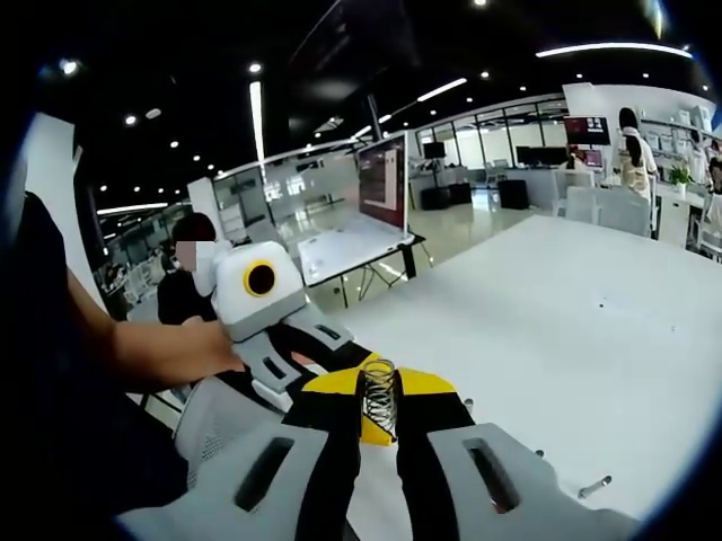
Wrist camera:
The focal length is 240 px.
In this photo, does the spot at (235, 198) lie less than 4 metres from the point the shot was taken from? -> nope
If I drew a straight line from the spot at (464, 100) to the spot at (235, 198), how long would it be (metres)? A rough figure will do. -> Taking depth into account, the spot at (464, 100) and the spot at (235, 198) are 6.13 metres apart.
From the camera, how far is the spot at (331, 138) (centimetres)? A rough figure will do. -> Measured from the camera, the spot at (331, 138) is 514 centimetres away.
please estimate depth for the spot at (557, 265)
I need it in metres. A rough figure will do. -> Looking through the camera, the spot at (557, 265) is about 0.53 metres away.
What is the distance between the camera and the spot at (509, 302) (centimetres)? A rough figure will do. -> The spot at (509, 302) has a depth from the camera of 47 centimetres.
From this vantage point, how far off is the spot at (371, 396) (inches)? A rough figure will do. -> The distance between the lens and the spot at (371, 396) is 4 inches.
